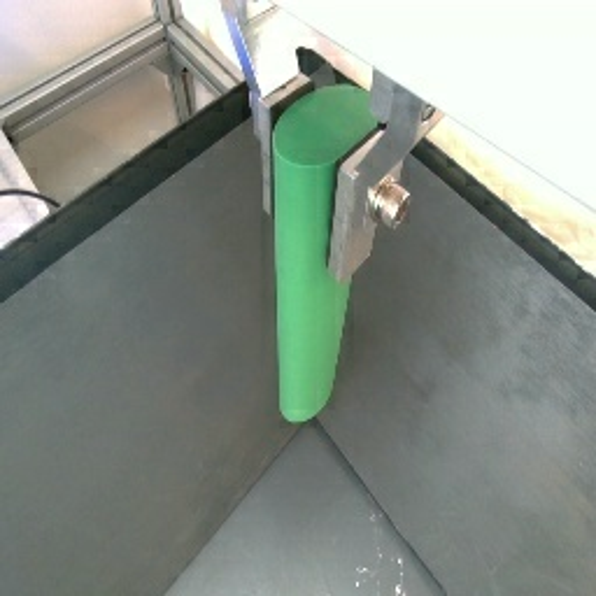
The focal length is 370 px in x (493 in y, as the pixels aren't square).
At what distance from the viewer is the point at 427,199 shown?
0.304 meters

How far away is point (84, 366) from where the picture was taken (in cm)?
25.2

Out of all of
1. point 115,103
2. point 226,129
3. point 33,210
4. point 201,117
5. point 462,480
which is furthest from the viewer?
point 115,103

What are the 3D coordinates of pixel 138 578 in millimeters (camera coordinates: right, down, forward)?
(-121, 165, 286)

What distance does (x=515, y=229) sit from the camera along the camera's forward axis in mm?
283

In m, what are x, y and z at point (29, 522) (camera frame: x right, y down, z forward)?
(-0.177, 0.112, 0.244)

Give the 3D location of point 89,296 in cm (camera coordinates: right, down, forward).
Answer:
(-13.9, -0.2, 24.9)

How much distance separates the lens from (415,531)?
31.0 cm

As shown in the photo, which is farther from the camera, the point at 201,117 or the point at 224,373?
the point at 201,117

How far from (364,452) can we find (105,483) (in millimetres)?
213

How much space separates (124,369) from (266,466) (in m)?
0.145

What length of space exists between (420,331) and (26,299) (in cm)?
28.8

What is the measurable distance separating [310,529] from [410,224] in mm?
220

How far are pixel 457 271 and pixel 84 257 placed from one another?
0.277 metres

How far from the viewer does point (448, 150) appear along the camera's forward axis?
1.271ft

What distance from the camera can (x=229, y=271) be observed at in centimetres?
30.0

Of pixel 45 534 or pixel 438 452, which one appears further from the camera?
pixel 438 452

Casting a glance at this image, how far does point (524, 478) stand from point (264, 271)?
0.774 ft

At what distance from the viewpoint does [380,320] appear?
32.3cm

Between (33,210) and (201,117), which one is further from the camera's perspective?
(33,210)

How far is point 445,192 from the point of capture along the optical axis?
0.973 ft

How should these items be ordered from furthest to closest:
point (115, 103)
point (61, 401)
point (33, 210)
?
1. point (115, 103)
2. point (33, 210)
3. point (61, 401)

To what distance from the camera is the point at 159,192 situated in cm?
26.6
